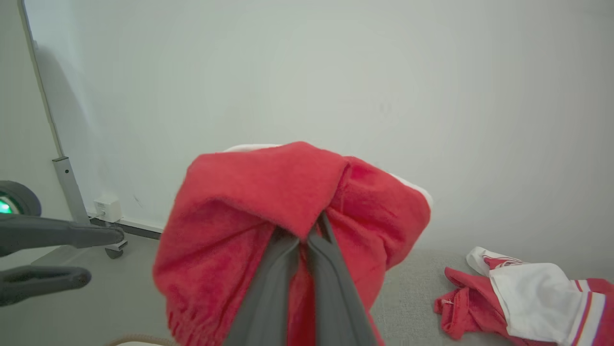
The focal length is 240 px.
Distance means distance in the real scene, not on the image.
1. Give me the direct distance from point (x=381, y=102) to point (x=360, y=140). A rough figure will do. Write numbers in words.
Four inches
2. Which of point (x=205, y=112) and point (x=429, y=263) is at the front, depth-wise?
Point (x=429, y=263)
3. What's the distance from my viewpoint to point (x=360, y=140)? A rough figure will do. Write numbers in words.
Twenty-six inches
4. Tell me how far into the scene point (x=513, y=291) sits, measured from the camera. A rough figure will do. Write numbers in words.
Twelve inches
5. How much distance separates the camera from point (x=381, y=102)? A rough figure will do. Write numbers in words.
Twenty-four inches
